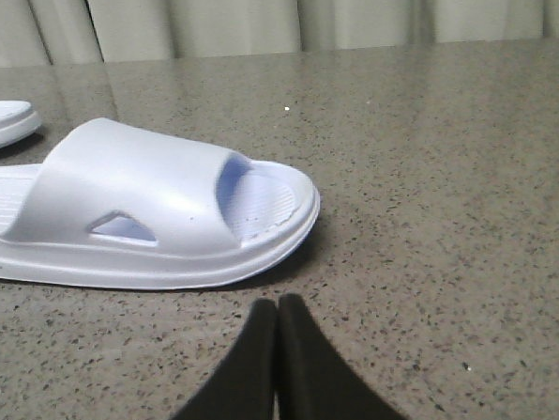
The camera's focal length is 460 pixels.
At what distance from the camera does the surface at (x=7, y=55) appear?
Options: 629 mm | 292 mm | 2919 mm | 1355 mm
629 mm
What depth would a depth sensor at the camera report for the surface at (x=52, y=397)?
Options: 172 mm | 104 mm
172 mm
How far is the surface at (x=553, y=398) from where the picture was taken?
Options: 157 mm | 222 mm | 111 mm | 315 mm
157 mm
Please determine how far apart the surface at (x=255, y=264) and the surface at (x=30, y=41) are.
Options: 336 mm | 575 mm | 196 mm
575 mm
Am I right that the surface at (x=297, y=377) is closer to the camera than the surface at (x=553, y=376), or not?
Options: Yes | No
Yes
